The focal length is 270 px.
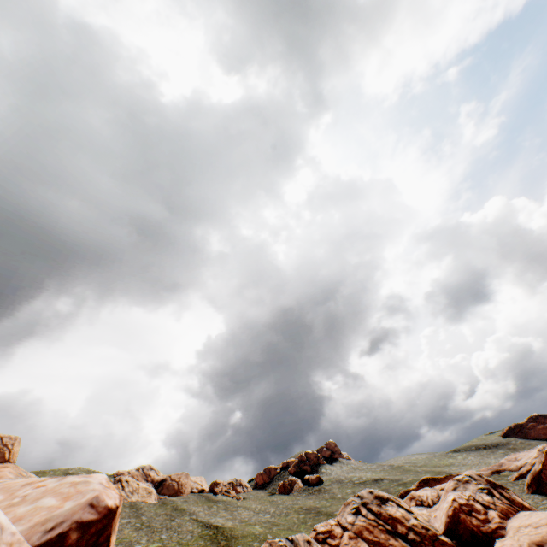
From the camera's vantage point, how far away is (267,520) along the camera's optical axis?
178 ft

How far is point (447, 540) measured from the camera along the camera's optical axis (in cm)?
3161

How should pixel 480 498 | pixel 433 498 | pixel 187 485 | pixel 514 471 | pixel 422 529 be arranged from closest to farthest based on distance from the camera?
pixel 422 529 < pixel 480 498 < pixel 433 498 < pixel 514 471 < pixel 187 485

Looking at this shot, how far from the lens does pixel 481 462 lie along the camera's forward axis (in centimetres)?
6656

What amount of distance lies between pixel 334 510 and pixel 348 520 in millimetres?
24650

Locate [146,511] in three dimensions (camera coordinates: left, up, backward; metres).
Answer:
(27.61, -51.78, -59.50)

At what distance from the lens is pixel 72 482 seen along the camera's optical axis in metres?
11.0

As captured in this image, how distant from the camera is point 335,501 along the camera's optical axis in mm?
59844

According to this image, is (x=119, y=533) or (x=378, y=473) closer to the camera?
(x=119, y=533)

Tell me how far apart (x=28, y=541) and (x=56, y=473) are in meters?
101

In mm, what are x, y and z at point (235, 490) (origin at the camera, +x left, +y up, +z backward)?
(10751, -61246, -77312)

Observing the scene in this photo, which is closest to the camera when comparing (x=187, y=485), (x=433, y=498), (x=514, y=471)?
(x=433, y=498)

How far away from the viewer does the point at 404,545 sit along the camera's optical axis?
31422mm

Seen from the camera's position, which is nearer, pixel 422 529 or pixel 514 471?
pixel 422 529

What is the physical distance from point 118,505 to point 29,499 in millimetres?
3083

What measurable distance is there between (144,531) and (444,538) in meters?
50.4

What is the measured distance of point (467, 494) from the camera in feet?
121

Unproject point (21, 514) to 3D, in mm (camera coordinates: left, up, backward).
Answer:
(8398, -8056, -9125)

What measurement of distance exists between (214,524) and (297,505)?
65.8 feet

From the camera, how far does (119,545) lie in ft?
148

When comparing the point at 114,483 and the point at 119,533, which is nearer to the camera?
the point at 119,533

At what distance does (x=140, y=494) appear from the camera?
2709 inches

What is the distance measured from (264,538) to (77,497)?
4963 centimetres
